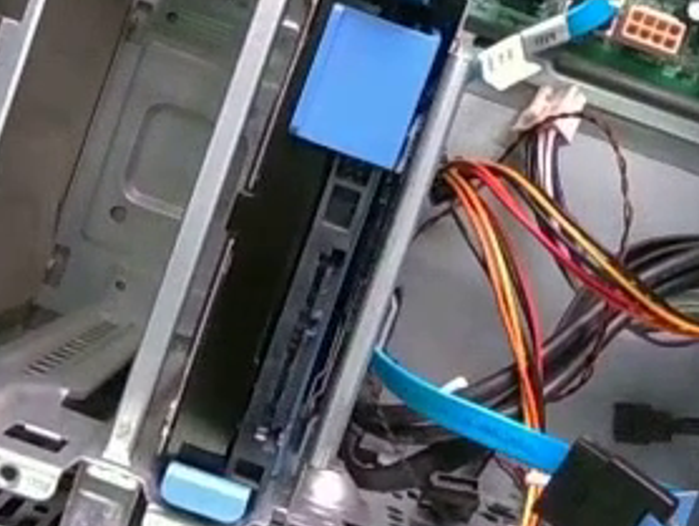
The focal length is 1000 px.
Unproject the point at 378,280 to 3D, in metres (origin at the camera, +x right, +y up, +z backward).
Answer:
(0.006, -0.003, -0.202)

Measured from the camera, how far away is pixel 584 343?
0.953 feet

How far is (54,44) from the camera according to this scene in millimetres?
265

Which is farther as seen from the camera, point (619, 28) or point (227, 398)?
point (619, 28)

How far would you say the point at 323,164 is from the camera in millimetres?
193

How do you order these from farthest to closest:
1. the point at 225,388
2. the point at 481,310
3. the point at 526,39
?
the point at 481,310 → the point at 526,39 → the point at 225,388

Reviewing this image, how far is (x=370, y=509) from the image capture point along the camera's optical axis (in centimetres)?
29.6

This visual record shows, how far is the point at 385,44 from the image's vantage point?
0.613 ft

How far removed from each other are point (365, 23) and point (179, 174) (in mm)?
172

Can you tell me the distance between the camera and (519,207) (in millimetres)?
285

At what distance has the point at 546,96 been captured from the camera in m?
0.33

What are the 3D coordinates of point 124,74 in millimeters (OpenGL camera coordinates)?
(-78, 65, -340)

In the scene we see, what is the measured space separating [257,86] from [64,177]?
0.15 metres

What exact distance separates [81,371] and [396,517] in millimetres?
104

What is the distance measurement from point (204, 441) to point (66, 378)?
0.06 m

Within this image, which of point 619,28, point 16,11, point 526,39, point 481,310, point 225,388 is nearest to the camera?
point 16,11

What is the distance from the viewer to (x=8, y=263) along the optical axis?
285 mm

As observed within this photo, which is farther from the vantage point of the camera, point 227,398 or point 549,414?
point 549,414

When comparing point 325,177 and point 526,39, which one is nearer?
point 325,177

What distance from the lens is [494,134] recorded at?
0.34m

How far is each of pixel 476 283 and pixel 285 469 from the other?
0.16 meters

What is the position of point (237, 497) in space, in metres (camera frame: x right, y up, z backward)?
(-0.021, -0.044, -0.189)

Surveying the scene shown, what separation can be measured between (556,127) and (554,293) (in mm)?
58
